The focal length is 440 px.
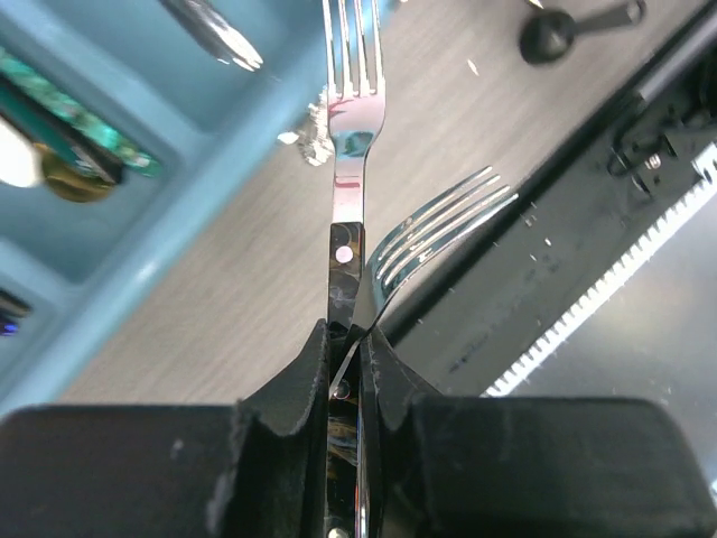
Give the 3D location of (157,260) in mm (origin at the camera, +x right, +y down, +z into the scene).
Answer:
(-105, -6, 228)

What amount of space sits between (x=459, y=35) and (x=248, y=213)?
199 mm

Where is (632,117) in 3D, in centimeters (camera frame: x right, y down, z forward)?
(22.5, -12.7, 35.9)

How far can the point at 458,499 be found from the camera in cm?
3.0

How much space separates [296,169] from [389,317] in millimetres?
145

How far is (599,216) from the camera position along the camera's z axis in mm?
385

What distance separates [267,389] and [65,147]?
0.257 m

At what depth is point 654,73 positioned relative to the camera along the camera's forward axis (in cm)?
35.3

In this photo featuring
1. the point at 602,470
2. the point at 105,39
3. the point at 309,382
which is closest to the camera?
the point at 602,470

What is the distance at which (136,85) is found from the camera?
23.5cm

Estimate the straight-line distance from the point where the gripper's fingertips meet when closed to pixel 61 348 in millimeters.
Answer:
182

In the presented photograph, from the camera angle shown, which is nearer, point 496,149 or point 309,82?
point 309,82

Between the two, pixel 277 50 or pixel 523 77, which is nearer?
pixel 277 50

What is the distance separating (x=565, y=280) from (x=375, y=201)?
19.4 centimetres

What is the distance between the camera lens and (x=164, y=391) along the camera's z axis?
353 millimetres

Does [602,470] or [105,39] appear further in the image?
[105,39]

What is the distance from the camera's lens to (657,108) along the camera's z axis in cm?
35.9

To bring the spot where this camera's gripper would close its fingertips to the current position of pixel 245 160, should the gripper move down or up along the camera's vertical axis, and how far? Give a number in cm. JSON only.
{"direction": "up", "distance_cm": 7.4}

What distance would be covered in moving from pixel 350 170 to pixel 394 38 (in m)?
0.218

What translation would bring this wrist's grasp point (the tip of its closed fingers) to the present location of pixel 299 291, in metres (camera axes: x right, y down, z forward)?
(-0.044, -0.002, 0.201)

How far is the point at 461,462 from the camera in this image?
0.031m

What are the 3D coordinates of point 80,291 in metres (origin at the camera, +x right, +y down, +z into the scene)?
(-0.169, 0.012, 0.263)

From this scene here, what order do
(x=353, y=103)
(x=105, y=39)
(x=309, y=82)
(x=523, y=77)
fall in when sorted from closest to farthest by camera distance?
(x=353, y=103), (x=309, y=82), (x=105, y=39), (x=523, y=77)

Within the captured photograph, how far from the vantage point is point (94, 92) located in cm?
24.0

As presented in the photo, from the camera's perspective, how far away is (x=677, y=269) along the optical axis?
16.68 inches

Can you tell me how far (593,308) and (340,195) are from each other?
1.206 feet

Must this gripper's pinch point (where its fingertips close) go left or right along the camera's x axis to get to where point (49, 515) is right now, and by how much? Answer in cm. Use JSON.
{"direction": "left", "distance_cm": 1.7}
